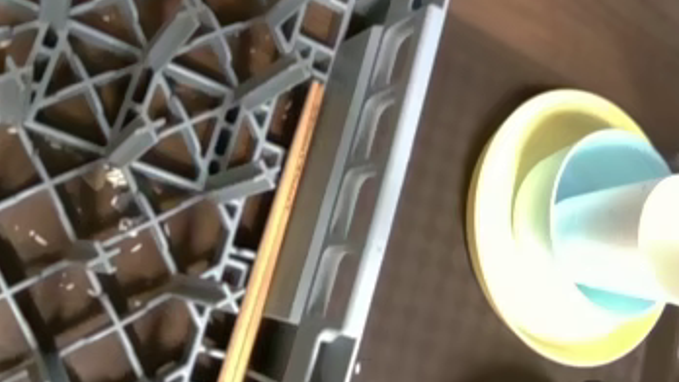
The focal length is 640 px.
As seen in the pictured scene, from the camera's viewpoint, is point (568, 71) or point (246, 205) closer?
point (246, 205)

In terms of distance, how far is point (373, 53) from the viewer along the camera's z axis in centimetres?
33.7

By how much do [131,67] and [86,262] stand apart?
0.101 meters

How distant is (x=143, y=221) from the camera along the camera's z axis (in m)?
0.309

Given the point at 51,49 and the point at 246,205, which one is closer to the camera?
the point at 51,49

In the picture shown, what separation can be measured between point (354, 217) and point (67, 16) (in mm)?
164

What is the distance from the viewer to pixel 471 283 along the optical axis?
1.384ft

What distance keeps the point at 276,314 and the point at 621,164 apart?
25.4 cm

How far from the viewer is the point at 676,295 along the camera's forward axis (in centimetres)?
37.6

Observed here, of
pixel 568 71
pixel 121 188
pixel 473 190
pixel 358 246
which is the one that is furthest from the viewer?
pixel 568 71

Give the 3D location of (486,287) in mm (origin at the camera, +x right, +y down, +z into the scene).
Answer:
(92, 62, 417)

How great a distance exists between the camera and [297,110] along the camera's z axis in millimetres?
359

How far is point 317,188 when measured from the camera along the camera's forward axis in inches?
13.13

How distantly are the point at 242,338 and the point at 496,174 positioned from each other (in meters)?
0.203

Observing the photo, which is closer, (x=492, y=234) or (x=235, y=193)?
(x=235, y=193)

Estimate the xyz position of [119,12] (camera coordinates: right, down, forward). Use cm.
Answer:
(-11.4, -9.3, 31.7)

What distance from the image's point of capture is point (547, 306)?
0.442 m

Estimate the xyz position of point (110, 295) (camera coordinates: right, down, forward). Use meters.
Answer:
(-0.117, 0.053, 0.313)

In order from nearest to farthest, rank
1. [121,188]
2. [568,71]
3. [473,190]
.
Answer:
[121,188]
[473,190]
[568,71]

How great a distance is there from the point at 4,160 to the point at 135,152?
76 millimetres

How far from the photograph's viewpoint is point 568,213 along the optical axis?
1.391 feet

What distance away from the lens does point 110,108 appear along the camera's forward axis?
0.314m

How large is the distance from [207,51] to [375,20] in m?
0.098
